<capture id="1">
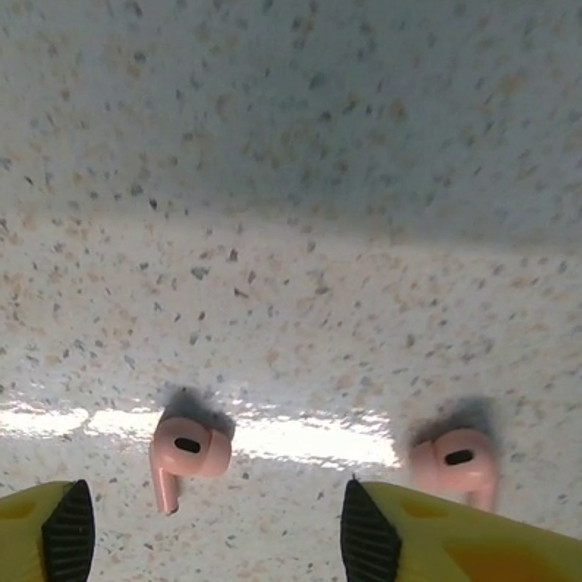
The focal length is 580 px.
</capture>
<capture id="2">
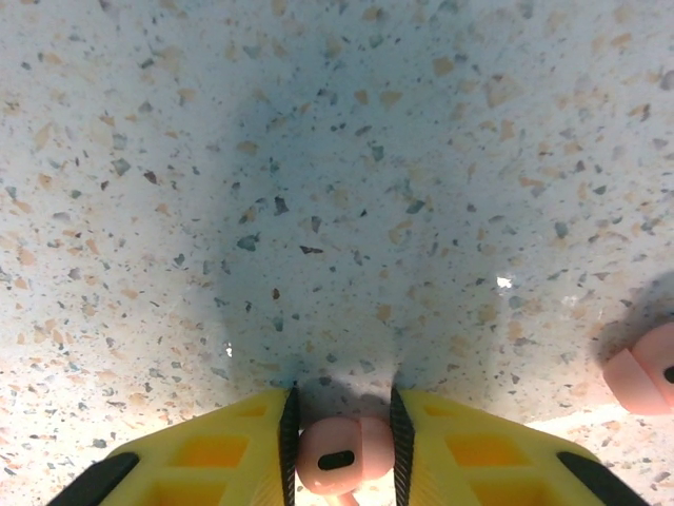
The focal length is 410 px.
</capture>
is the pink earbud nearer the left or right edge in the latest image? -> right
